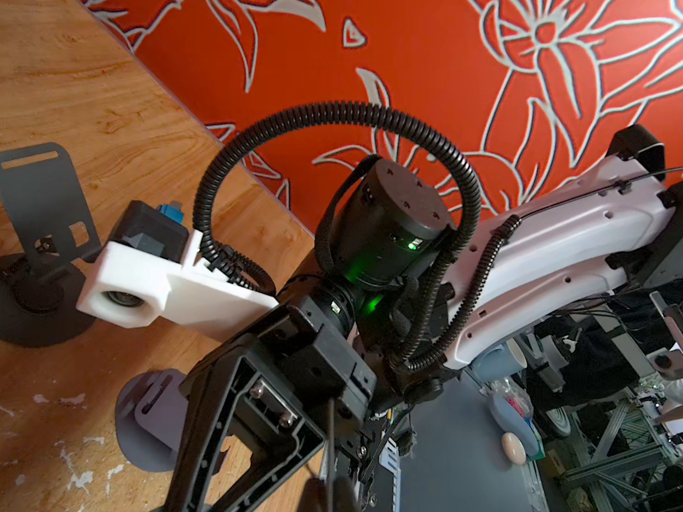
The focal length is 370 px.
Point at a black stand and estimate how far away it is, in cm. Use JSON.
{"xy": [21, 290], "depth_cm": 29.6}
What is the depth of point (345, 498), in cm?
8.4
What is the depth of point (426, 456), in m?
0.57
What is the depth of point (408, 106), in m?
0.62
